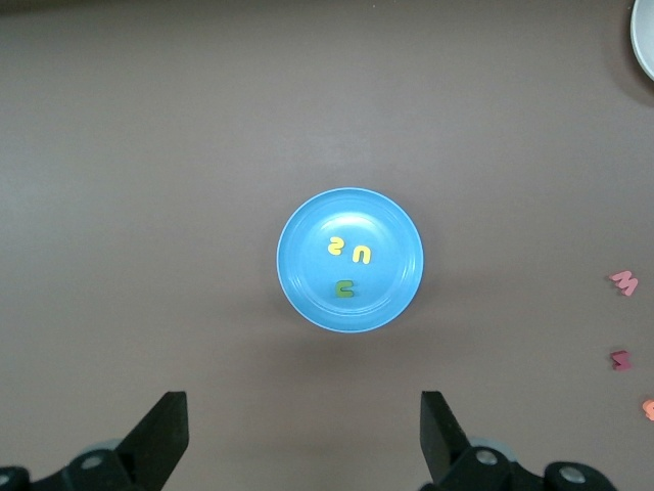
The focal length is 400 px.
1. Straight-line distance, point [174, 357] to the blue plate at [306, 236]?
Around 0.270 metres
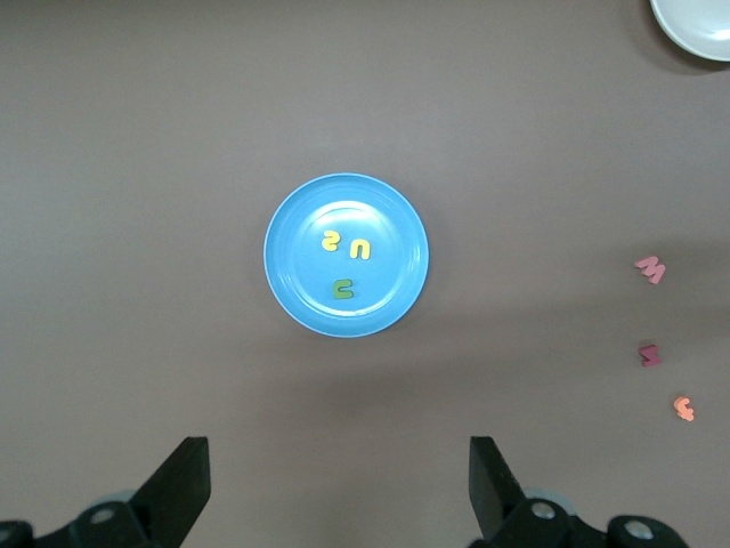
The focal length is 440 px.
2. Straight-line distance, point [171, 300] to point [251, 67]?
Around 0.306 metres
